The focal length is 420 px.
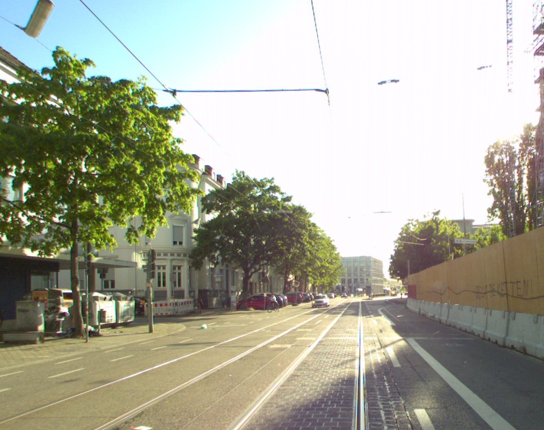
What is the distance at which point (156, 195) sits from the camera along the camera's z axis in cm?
1894

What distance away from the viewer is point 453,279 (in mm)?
17541

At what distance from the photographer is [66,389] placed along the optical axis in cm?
725

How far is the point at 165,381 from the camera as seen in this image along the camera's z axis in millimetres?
7351

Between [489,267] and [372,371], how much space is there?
280 inches

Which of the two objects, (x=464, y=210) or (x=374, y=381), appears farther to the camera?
(x=464, y=210)

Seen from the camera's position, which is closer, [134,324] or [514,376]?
[514,376]

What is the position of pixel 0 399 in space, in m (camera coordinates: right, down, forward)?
(-3.92, 2.73, 6.70)

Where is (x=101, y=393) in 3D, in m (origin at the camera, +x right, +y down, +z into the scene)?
(-2.56, 2.72, 6.70)

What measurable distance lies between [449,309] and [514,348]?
8.76 metres

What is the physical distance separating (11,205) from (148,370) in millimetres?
9395

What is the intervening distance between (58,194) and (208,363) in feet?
27.4

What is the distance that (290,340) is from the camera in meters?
12.9

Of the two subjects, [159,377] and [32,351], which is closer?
[159,377]

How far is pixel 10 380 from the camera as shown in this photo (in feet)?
28.1

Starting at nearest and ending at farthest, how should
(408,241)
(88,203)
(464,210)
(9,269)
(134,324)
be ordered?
1. (88,203)
2. (9,269)
3. (134,324)
4. (464,210)
5. (408,241)

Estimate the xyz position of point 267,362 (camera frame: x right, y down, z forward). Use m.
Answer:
(-0.06, 3.13, 8.83)

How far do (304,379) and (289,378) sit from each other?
0.92 feet

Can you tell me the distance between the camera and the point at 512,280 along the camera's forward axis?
10423mm

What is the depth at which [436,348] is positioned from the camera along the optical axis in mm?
10169

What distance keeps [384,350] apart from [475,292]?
633cm

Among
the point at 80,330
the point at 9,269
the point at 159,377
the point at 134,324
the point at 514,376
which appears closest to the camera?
the point at 514,376

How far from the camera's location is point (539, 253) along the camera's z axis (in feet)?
28.7
